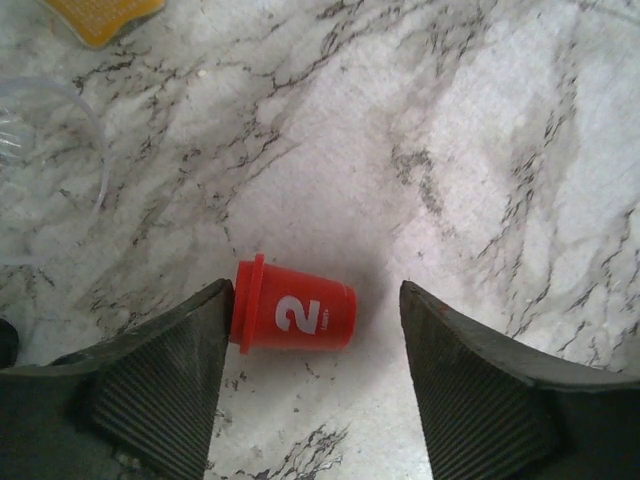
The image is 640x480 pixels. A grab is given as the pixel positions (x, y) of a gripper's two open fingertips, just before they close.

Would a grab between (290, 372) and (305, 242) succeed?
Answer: Yes

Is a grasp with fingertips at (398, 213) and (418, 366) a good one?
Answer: No

